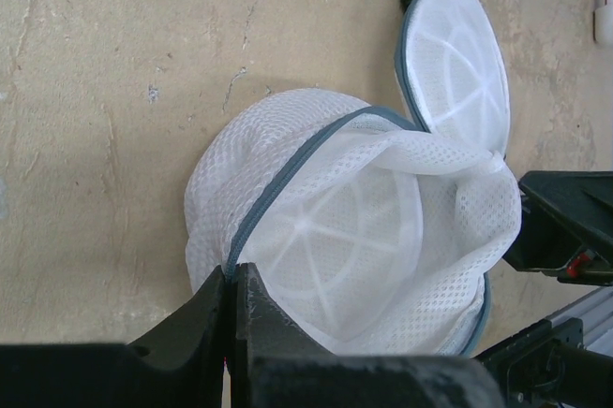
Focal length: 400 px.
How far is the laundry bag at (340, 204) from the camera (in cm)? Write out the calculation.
Real size ≈ 16.9 cm
Endpoints: (185, 204), (519, 204)
Size in pixels = 519 − 185 = 334 px
Depth = focal length × real size / size in pixels = 400 × 16.9 / 334 = 20.2 cm
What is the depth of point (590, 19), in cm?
51.5
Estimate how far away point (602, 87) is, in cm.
54.9
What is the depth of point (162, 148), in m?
0.20
